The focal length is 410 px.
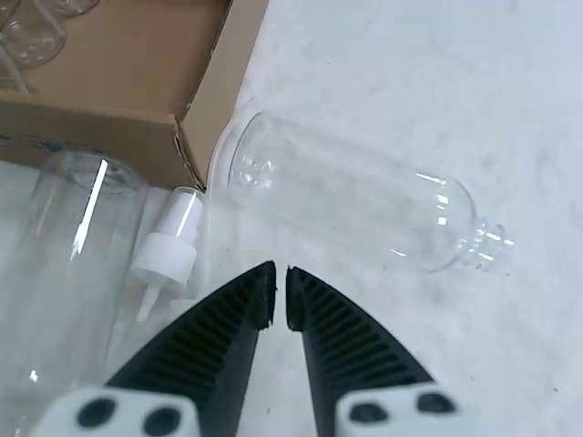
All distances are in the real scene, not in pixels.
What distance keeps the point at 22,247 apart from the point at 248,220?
0.100 meters

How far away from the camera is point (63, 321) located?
0.554ft

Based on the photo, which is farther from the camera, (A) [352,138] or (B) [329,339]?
(A) [352,138]

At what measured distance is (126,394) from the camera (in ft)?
0.246

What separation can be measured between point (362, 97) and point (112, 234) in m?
0.143

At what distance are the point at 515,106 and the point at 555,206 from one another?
0.204 ft

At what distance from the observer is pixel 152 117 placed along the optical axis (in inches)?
5.98

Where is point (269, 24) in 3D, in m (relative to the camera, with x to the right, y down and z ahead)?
(-0.018, -0.116, 0.246)

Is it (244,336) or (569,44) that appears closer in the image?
(244,336)

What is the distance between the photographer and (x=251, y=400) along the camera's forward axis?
159 mm

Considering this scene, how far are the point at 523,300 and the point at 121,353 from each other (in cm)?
16.7

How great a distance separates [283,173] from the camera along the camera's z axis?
199mm

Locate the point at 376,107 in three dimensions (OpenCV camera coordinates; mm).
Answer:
(42, -59, 219)

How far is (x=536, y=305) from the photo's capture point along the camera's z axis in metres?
0.173

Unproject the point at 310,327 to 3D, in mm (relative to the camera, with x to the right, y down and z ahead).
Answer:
(3, 29, 108)

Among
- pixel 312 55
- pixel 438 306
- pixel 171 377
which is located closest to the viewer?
pixel 171 377

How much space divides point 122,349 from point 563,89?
257 millimetres

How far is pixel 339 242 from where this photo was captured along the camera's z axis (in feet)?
0.603

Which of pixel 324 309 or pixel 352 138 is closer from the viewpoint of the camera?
pixel 324 309

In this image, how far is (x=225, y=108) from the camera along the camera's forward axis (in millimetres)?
206

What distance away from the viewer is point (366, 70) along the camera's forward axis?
232mm

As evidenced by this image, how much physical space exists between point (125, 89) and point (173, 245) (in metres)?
0.113

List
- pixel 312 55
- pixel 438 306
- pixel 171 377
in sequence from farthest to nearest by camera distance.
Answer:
pixel 312 55
pixel 438 306
pixel 171 377
